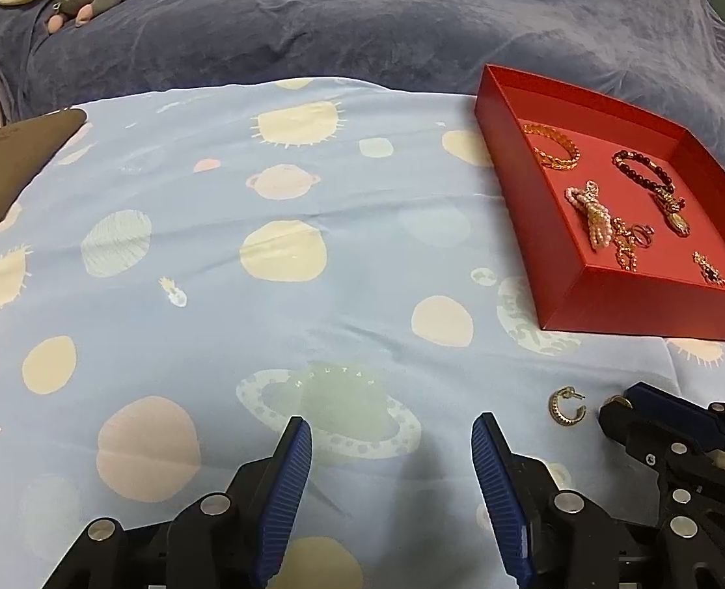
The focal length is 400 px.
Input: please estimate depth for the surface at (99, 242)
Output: 20.0 cm.
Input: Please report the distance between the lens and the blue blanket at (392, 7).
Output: 62.4 cm.
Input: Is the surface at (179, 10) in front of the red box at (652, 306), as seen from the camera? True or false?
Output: False.
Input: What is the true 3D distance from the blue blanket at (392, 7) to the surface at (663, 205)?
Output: 62.2 cm.
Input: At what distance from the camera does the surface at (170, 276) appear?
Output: 18.8 cm.
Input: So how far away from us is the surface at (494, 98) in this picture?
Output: 26.5 cm.
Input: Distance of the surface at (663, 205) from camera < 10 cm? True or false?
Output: False.
